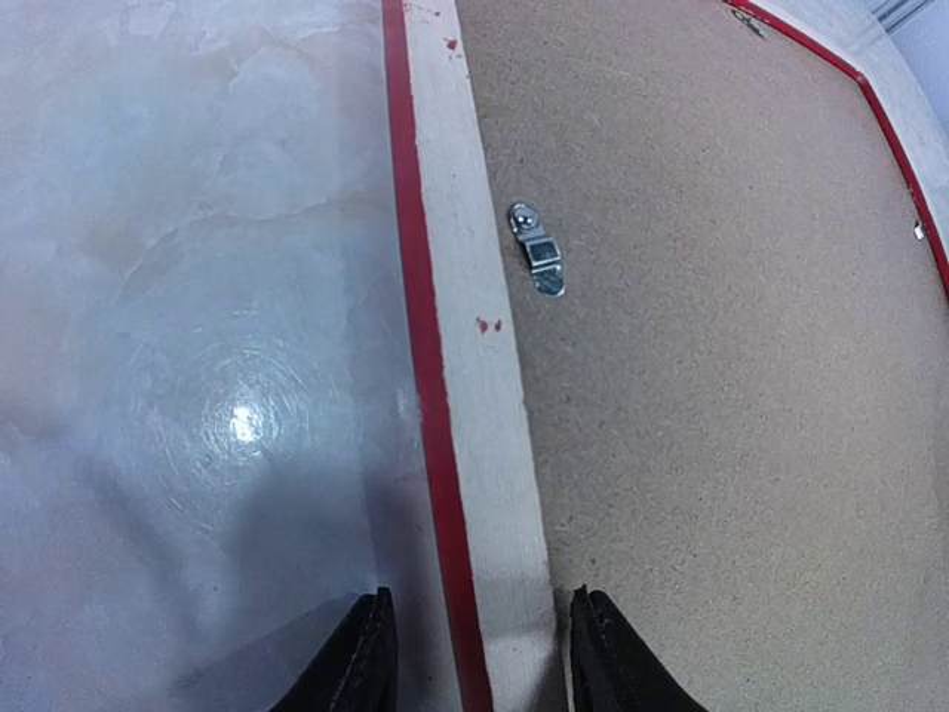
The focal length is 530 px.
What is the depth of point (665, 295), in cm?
13.2
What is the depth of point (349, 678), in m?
0.064
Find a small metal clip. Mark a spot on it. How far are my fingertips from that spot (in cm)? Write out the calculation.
Where the fingertips would meet: pixel (482, 616), depth ≈ 9.4 cm
Small metal clip: pixel (541, 251), depth ≈ 12.1 cm
Ahead = object depth - fingertip depth = 12.1 - 9.4 = 2.7 cm
Right of the fingertips ≈ 1.4 cm
Down from the fingertips ≈ -7.6 cm
Distance = √(ahead² + right² + down²) = √(2.7² + 1.4² + (-7.6)²) = 8.2 cm
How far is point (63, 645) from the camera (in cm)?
7.1
